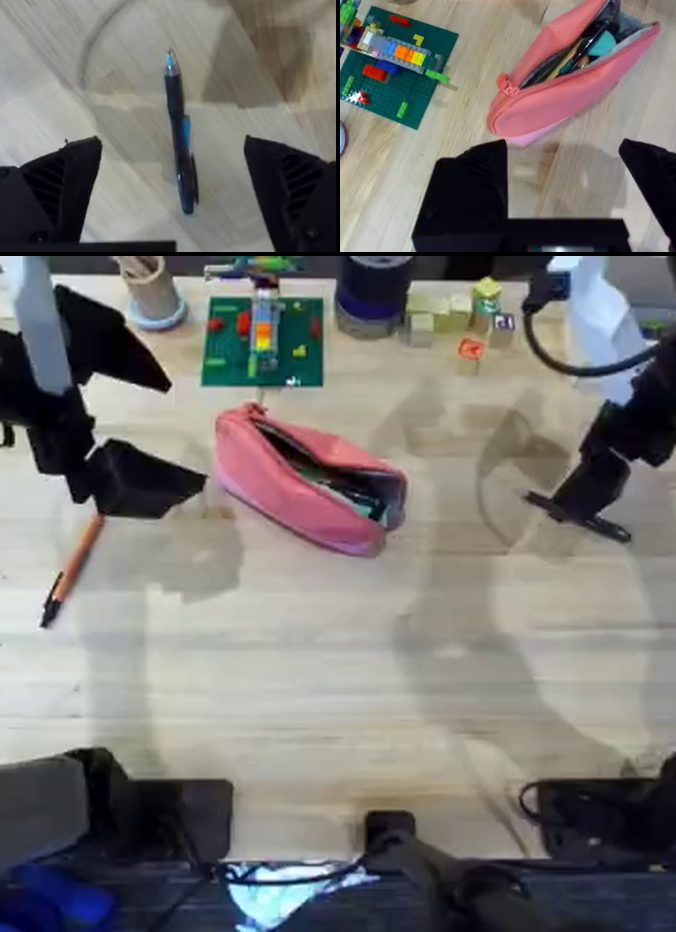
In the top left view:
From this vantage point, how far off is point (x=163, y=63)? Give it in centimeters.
About 22.7 cm

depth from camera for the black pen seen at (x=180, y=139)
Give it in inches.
About 9.7 in

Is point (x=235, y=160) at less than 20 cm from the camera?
No

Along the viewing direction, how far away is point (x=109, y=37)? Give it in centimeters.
About 22.3 cm

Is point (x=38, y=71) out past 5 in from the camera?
Yes

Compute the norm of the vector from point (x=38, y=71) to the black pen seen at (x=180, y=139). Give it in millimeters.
About 121 mm

